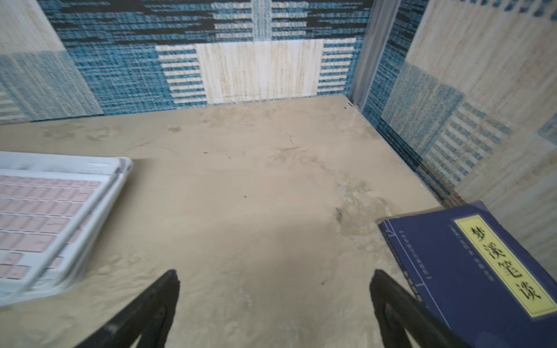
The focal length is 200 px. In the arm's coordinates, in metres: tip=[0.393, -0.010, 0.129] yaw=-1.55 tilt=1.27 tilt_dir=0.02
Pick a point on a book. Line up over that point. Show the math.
Book: pixel (470, 271)
Where the gripper would land: (275, 333)
Offset right in the image ~ 0.203 m
Offset up in the image ~ 0.050 m
Image right, in the arm's axes = (cos(yaw), sin(yaw)) = (cos(-1.55), sin(-1.55)) = (0.021, -1.000)
Image up, in the arm's axes = (-sin(yaw), cos(yaw)) = (1.000, 0.021)
Move = offset right * image right + offset up * image up = 0.203 * (0.021, -1.000) + 0.050 * (1.000, 0.021) = (0.054, -0.202) m
Target = tip + move = (0.393, -0.010) + (0.054, -0.202) = (0.447, -0.212) m
Distance to move = sqrt(0.054**2 + (-0.202)**2) = 0.209 m
Lined up before moving (within 0.02 m)? 0.209 >= 0.02, so no
